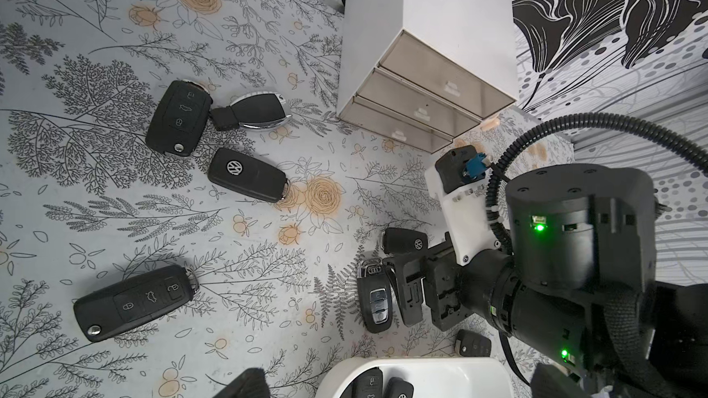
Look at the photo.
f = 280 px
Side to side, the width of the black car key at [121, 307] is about 3.3 centimeters.
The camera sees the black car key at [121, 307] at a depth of 20.0 centimeters.
